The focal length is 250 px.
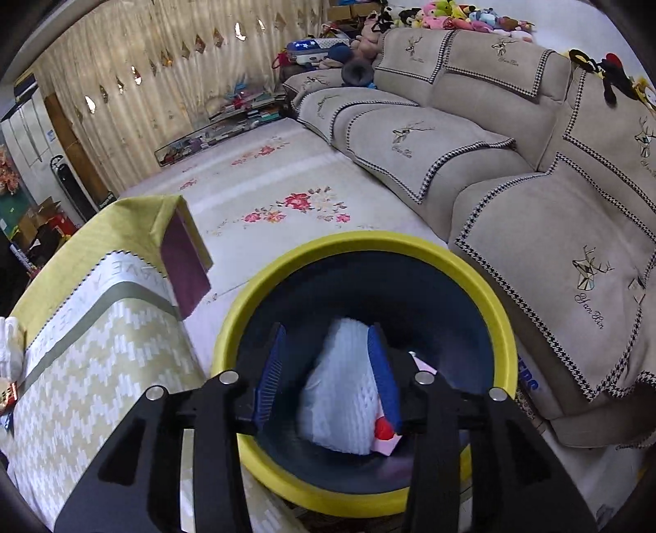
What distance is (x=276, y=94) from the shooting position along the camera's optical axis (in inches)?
76.50

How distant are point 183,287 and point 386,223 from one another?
0.725 meters

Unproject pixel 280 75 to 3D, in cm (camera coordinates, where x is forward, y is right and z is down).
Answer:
(183.8, -42.4, -181.5)

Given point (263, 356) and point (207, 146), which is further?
point (207, 146)

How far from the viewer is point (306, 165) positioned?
1291 mm

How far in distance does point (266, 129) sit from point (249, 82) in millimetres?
767

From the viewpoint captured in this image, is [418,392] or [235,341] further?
[235,341]

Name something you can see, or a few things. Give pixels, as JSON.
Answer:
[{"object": "foam net", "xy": [345, 394]}]

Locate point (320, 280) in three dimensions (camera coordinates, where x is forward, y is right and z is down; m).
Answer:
(0.245, -0.005, 0.012)

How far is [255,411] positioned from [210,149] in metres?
2.251

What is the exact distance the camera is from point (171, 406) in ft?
0.203

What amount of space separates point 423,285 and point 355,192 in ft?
2.987

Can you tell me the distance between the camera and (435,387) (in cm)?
6.8

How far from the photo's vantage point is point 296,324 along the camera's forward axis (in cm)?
24.7

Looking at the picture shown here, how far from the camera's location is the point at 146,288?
0.195 meters

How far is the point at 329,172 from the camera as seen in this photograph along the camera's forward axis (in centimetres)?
120.3

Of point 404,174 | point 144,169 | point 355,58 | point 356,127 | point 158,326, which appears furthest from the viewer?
point 144,169

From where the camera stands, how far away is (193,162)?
1.710m
